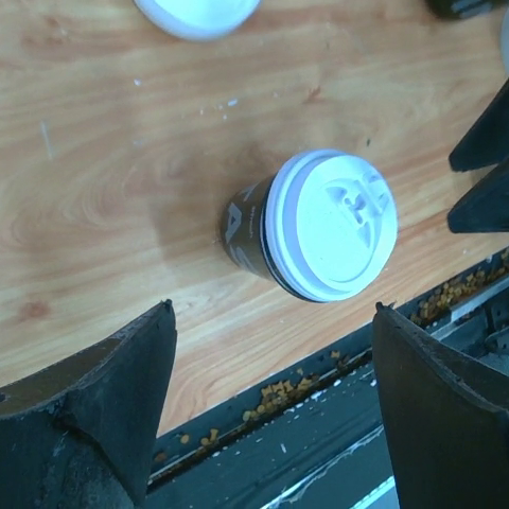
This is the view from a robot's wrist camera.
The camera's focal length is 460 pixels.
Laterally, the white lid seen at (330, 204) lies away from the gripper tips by 3.1 cm to the right.
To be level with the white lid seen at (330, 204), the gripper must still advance 10.7 cm.
